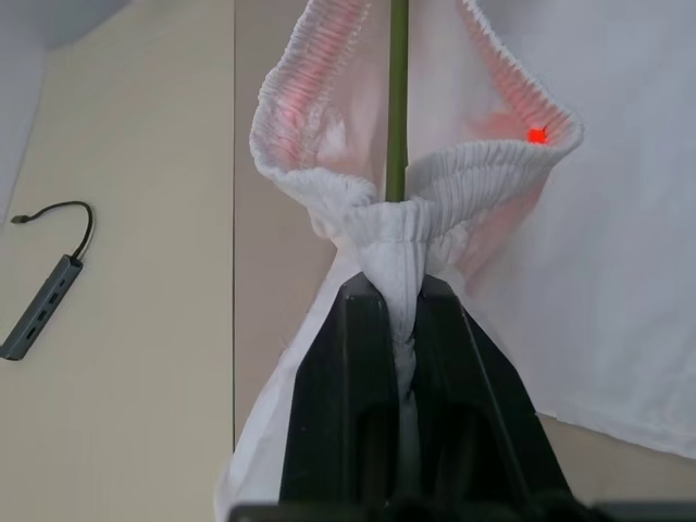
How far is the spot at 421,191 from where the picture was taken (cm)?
9cm

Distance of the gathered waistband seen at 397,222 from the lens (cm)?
8cm

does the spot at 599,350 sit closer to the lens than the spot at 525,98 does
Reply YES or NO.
NO

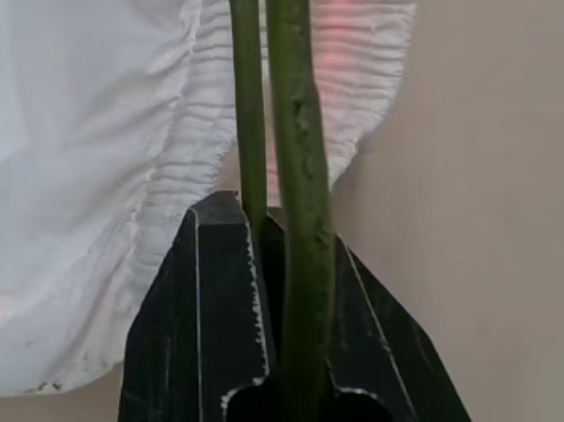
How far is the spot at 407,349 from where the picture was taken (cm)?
7cm

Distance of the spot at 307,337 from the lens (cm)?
6cm

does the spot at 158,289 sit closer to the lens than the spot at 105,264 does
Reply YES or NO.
YES

